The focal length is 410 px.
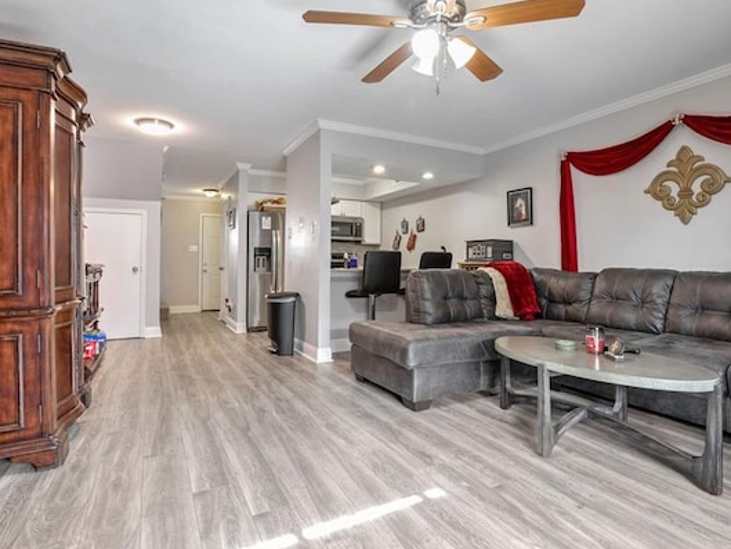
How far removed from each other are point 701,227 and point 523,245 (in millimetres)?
1859

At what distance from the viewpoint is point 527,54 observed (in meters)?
3.06

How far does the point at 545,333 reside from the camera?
11.1 feet

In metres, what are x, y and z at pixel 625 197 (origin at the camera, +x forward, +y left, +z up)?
(4.03, -2.52, 0.75)

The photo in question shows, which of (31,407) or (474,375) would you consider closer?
(31,407)

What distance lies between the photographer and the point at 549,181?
479cm

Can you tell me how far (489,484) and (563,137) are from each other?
13.2 ft

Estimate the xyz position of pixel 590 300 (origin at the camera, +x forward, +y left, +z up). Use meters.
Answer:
(3.81, -2.07, -0.24)

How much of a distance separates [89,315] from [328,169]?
2741mm

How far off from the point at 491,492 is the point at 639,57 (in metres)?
3.25

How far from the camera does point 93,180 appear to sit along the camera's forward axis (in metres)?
5.35

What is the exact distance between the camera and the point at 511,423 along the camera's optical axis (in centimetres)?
268

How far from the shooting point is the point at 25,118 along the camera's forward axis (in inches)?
80.2

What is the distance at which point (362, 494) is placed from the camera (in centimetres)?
185

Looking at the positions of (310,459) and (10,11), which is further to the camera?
(10,11)

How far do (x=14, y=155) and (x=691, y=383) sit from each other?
3.33m

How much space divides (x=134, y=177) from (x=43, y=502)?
4.68m

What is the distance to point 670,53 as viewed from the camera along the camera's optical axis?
3.07m

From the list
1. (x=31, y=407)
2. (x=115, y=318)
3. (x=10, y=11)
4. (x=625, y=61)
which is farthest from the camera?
(x=115, y=318)

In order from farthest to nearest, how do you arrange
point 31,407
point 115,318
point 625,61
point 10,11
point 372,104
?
1. point 115,318
2. point 372,104
3. point 625,61
4. point 10,11
5. point 31,407

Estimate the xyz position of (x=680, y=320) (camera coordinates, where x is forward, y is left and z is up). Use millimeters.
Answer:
(3199, -2440, -355)

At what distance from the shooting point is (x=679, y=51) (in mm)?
3053
